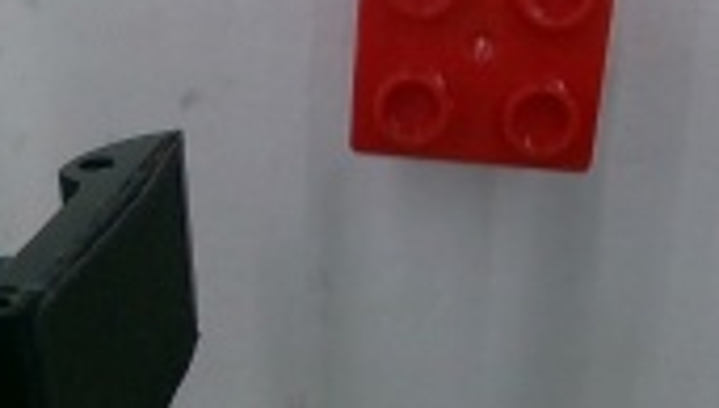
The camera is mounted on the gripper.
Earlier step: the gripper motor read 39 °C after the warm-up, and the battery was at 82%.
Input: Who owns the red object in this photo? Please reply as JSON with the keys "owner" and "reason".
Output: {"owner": null, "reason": "The photo can't show who owns it."}
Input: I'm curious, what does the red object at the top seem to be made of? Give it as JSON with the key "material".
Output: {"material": "plastic"}
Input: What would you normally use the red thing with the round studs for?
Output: Building things in play
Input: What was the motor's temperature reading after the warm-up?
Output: The gripper motor read 39 °C after the warm-up.
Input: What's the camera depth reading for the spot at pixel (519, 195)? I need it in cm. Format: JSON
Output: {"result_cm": 15.5}
